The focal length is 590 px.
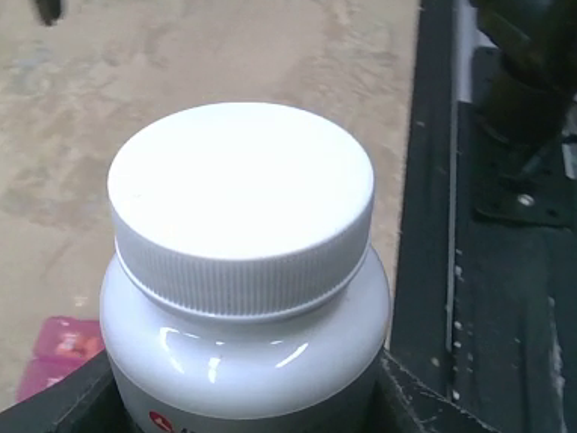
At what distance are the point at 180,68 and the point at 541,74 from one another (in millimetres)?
305

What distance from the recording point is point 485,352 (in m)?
0.363

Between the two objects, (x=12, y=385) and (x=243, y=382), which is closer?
(x=243, y=382)

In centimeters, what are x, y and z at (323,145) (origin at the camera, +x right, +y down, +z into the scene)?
(0.5, -1.1, 9.2)

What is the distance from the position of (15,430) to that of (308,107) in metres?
0.444

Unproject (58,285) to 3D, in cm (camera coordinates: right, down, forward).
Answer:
(-15.5, 4.7, 39.1)

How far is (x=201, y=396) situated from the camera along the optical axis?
86mm

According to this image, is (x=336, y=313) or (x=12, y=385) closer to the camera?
(x=336, y=313)

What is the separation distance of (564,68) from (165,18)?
0.374 m

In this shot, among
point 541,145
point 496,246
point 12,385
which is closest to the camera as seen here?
point 12,385

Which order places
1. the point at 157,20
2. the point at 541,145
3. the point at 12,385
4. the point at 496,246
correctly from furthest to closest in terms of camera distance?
the point at 157,20, the point at 541,145, the point at 496,246, the point at 12,385

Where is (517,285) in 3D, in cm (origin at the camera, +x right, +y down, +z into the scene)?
(15.3, 4.7, 39.2)

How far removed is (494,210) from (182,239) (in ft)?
1.271

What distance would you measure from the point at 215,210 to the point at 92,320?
0.303 meters

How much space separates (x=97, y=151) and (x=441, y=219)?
0.894 ft

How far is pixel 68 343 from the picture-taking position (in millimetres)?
345

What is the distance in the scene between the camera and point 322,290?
0.271ft

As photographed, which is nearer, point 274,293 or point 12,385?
point 274,293

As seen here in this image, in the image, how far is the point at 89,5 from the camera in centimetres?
59.9

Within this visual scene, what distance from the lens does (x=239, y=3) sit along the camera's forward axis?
23.82 inches

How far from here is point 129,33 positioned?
22.45 inches

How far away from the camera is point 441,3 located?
24.14 inches

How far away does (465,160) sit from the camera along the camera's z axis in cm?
46.8
